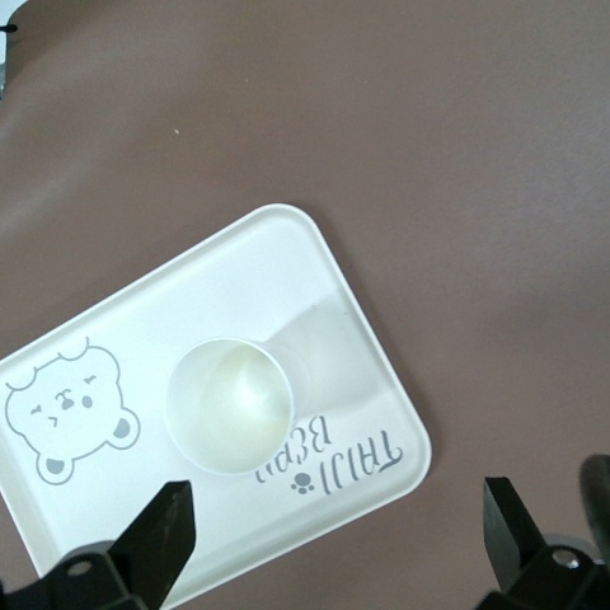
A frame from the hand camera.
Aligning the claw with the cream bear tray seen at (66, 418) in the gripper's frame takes 8.7 inches left and 2.0 inches down.
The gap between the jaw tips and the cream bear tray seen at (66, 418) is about 12.1 inches.
